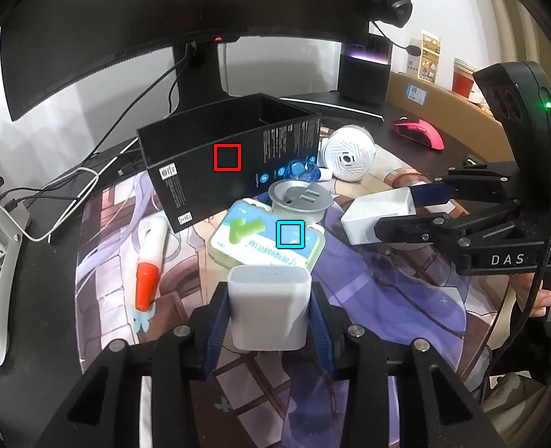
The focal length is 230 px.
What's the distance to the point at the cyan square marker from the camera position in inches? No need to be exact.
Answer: 6 inches
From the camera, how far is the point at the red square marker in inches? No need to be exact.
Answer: 7 inches
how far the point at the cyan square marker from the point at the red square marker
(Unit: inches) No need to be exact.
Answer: 3 inches
